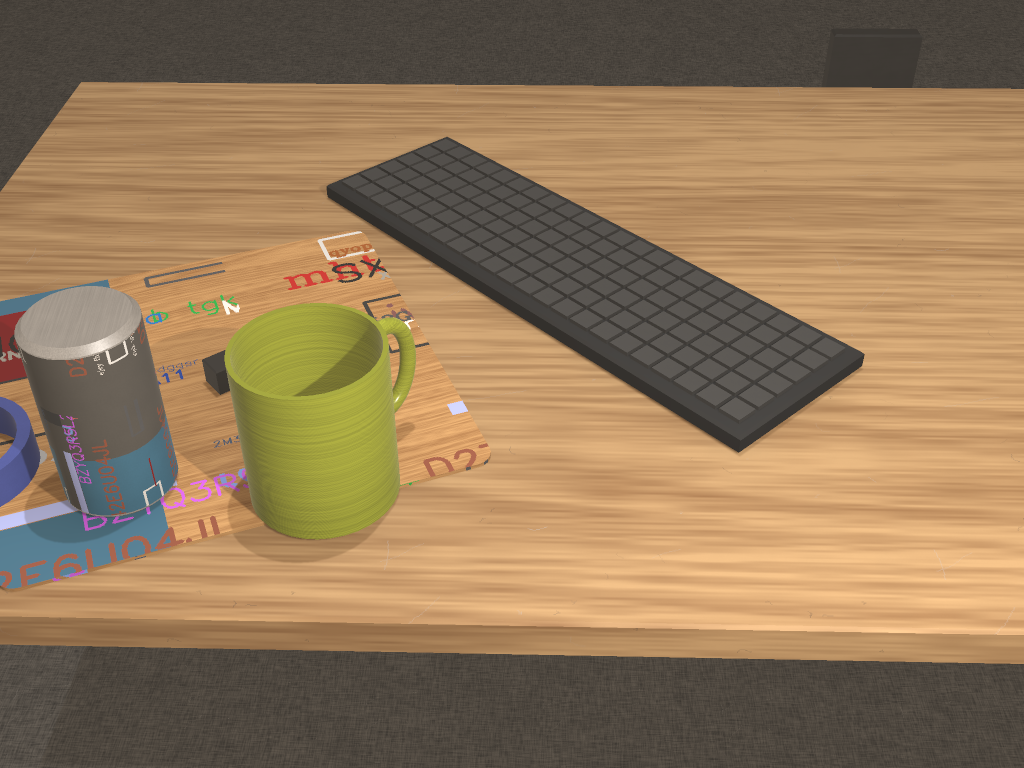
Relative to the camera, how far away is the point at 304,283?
2.919ft

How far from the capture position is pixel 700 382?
0.771 m

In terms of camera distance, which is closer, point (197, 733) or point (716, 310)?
point (716, 310)

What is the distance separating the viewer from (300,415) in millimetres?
626

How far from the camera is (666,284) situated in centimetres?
86.2

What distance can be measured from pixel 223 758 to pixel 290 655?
0.192 meters

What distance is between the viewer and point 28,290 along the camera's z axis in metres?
0.889

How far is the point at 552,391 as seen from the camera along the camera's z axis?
2.597 ft

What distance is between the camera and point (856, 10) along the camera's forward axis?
12.575 ft

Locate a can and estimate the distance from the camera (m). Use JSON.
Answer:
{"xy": [98, 399], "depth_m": 0.641}

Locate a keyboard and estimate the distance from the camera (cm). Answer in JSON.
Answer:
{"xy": [603, 290], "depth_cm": 85.5}

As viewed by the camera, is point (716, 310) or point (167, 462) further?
point (716, 310)

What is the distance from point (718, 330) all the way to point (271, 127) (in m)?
0.499

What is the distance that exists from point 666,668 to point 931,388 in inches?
42.50

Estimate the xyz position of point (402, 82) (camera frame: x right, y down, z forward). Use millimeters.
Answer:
(-312, -859, 3420)

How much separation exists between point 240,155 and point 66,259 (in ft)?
0.652

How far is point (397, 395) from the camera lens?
73.5 cm

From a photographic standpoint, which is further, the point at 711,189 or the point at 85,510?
the point at 711,189

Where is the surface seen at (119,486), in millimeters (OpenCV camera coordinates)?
(-222, 58, 680)
